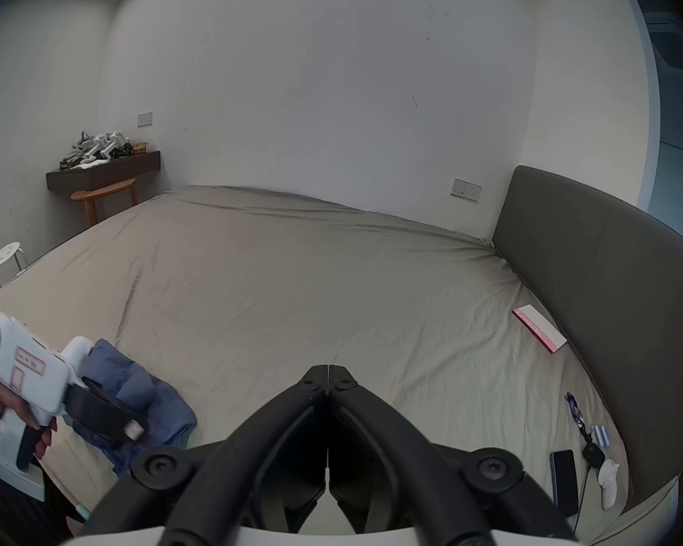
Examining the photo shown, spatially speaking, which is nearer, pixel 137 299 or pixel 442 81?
pixel 137 299

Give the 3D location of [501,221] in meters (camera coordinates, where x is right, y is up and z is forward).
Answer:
(0.919, 0.286, 1.176)

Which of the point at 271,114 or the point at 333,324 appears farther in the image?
the point at 271,114

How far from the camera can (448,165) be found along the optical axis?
1.151 metres

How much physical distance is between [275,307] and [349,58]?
126.0 centimetres

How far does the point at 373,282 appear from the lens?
71.8 centimetres

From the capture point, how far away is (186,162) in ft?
4.207

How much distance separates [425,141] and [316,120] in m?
0.586

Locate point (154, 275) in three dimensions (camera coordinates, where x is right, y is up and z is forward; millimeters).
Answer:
(-528, -10, 549)

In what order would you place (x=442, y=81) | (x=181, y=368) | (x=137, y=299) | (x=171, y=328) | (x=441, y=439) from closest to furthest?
(x=441, y=439) < (x=181, y=368) < (x=171, y=328) < (x=137, y=299) < (x=442, y=81)

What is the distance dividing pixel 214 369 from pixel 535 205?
4.371 ft

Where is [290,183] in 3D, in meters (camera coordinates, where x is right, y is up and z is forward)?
(-0.290, 0.517, 1.309)

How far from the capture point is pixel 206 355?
0.395m

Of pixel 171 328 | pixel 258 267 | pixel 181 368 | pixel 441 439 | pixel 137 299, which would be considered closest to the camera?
pixel 441 439

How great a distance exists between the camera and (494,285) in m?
0.832

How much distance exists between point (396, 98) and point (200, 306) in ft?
4.141

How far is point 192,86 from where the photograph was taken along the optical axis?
1013 millimetres

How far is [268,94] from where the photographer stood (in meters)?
1.050

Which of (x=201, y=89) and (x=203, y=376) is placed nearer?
(x=203, y=376)

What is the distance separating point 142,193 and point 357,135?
1.692 m

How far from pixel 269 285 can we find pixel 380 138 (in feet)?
3.231

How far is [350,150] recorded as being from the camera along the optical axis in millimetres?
1183

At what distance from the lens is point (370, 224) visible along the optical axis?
1.139 meters
